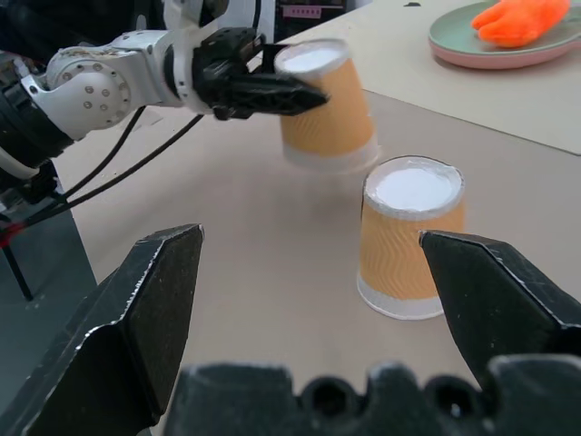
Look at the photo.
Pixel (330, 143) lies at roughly 28.1 cm from the camera.
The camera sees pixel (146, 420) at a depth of 6.6 cm.
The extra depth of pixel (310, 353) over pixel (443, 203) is 3.7 cm.
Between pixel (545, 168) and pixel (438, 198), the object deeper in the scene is pixel (545, 168).
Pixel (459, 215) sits 19.1 cm from the camera.
